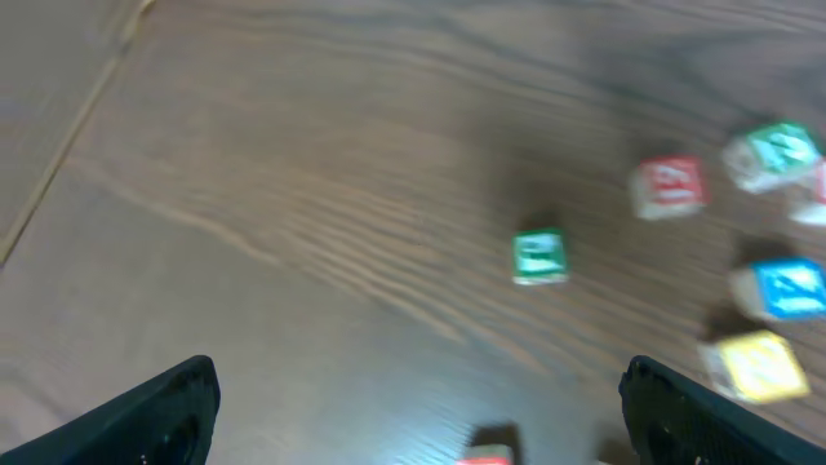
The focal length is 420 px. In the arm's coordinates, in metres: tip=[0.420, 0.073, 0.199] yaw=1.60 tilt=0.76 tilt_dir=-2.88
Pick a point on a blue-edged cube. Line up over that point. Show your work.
Blue-edged cube: pixel (778, 289)
Spot straight below the gripper: (477, 363)
Gap right in the image ≈ 0.172 m
Gap up in the image ≈ 0.040 m
Image right, in the arm's axes = (cos(yaw), sin(yaw)) = (cos(1.60), sin(1.60)) = (-0.029, 1.000)
Image up, in the arm's axes = (-sin(yaw), cos(yaw)) = (-1.000, -0.029)
Move = gap right * image right + gap up * image up = 0.172 * (-0.029, 1.000) + 0.040 * (-1.000, -0.029) = (-0.045, 0.171) m
New position = tip + move = (0.420, 0.073) + (-0.045, 0.171) = (0.375, 0.244) m
Distance to move = sqrt((-0.045)^2 + 0.171^2) = 0.177 m
Lined up before the move (within 0.02 m)? 0.177 >= 0.02, so no
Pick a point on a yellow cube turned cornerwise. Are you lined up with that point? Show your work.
Yellow cube turned cornerwise: pixel (758, 376)
Spot straight below the gripper: (477, 363)
Gap right in the image ≈ 0.154 m
Gap up in the image ≈ -0.005 m
Image right, in the arm's axes = (cos(yaw), sin(yaw)) = (cos(1.60), sin(1.60)) = (-0.029, 1.000)
Image up, in the arm's axes = (-sin(yaw), cos(yaw)) = (-1.000, -0.029)
Move = gap right * image right + gap up * image up = 0.154 * (-0.029, 1.000) + (-0.005) * (-1.000, -0.029) = (0.001, 0.154) m
New position = tip + move = (0.420, 0.073) + (0.001, 0.154) = (0.421, 0.227) m
Distance to move = sqrt(0.001^2 + 0.154^2) = 0.154 m
Lined up (within 0.02 m)? 0.154 >= 0.02, so no
